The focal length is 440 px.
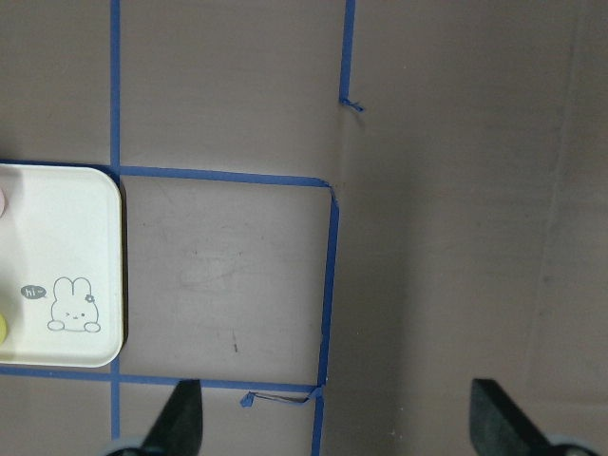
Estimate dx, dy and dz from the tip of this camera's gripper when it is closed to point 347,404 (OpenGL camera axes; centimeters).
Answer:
(3.6, -14.9, -36.1)

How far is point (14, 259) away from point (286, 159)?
325 millimetres

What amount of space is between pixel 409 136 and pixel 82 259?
386 millimetres

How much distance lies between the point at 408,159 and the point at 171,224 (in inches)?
10.59

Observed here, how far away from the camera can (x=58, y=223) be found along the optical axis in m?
0.486

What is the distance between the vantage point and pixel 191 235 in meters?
0.490

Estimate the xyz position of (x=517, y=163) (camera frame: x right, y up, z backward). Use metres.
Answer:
(0.229, 0.072, -0.478)

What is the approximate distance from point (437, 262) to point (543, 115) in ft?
0.634

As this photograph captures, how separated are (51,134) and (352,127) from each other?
323 millimetres

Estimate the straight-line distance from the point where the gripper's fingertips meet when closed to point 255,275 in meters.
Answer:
0.344

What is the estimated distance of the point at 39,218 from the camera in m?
0.485

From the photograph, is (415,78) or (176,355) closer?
(415,78)

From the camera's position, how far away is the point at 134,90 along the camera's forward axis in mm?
465

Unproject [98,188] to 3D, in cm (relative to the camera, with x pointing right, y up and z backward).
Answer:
(-22.6, 4.5, -47.9)

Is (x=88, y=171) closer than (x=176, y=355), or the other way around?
(x=88, y=171)

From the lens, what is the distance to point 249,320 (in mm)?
505

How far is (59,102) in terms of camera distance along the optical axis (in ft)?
1.531

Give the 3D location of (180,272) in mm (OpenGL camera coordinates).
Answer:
(-141, -48, -496)

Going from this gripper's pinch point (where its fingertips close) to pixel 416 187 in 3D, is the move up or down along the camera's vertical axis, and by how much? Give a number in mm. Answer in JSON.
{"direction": "up", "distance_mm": 104}

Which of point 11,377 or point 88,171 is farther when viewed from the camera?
point 11,377

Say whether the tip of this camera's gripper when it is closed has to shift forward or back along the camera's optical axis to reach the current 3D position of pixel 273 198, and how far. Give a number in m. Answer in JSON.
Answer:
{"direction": "forward", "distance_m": 0.323}

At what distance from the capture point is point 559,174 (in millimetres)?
480

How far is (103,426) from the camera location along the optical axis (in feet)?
1.719

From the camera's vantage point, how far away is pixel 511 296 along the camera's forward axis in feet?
1.646

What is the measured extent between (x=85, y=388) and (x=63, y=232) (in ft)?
0.611
